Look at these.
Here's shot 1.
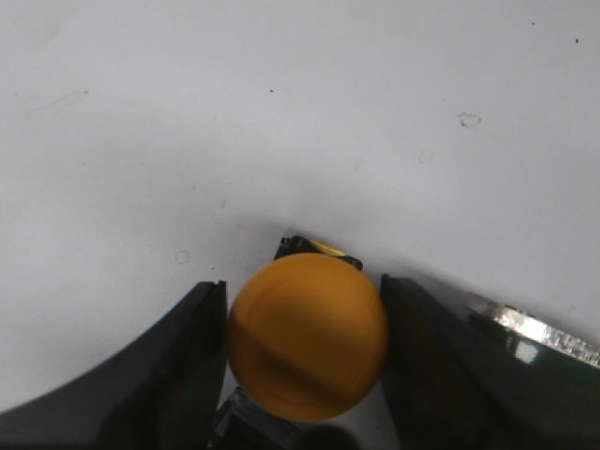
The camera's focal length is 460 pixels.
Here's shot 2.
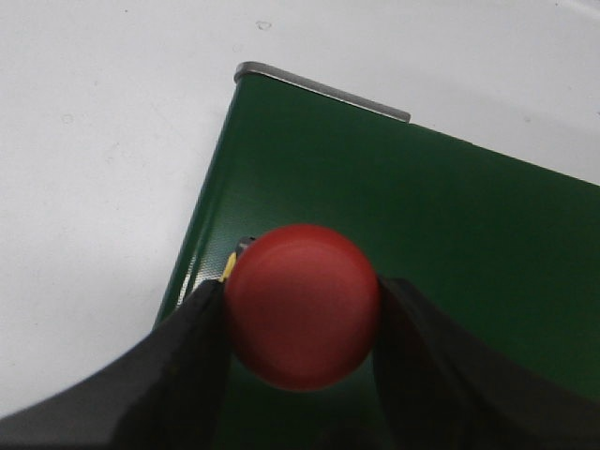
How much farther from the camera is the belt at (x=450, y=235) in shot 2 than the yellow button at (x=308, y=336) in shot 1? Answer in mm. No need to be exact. 96 mm
